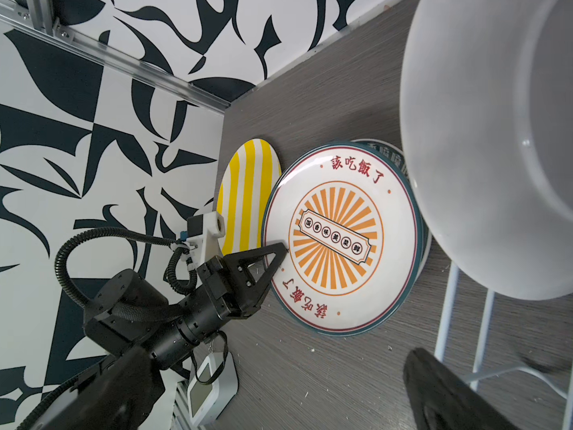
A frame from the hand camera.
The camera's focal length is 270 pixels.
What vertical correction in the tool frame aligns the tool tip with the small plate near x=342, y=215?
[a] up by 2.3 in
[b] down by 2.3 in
[b]
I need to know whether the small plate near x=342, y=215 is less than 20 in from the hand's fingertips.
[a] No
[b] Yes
[b]
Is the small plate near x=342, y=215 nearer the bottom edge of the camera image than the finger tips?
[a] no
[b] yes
[a]
